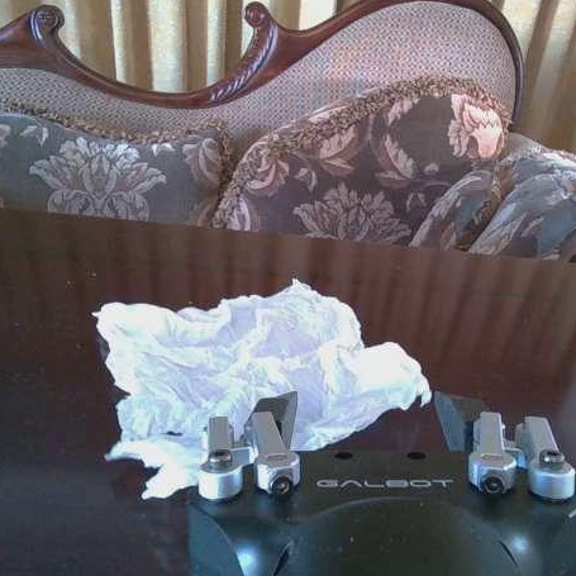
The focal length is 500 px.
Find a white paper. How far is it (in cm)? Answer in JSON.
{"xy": [190, 366], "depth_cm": 25.3}
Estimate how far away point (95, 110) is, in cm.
136.5
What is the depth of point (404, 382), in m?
0.255
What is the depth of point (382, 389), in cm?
25.1
